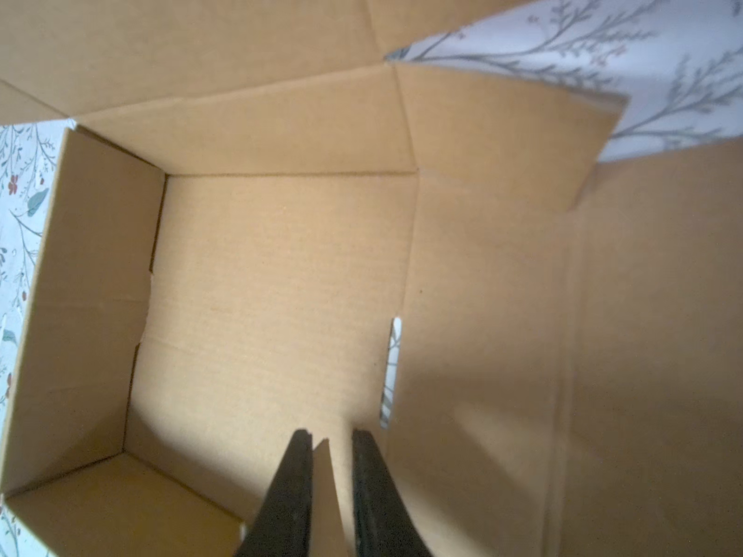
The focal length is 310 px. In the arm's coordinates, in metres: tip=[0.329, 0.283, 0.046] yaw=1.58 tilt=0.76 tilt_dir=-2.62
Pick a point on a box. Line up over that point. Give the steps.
Box: at (361, 190)
Spot straight below the gripper: (334, 450)
Offset right in the image ≈ 0.003 m
Offset up in the image ≈ 0.086 m
Image right, in the arm's axes = (cos(yaw), sin(yaw)) = (cos(1.58), sin(1.58)) = (-0.009, 1.000)
Image up, in the arm's axes = (-sin(yaw), cos(yaw)) = (-1.000, -0.009)
Move = offset right × image right + offset up × image up = 0.003 × (-0.009, 1.000) + 0.086 × (-1.000, -0.009) = (-0.086, 0.002) m
Target = tip + move = (0.329, 0.283) + (-0.086, 0.002) = (0.243, 0.285) m
Length of the move = √((-0.086)² + 0.002²) = 0.086 m
Lined up already (within 0.02 m)? 0.086 ≥ 0.02, so no
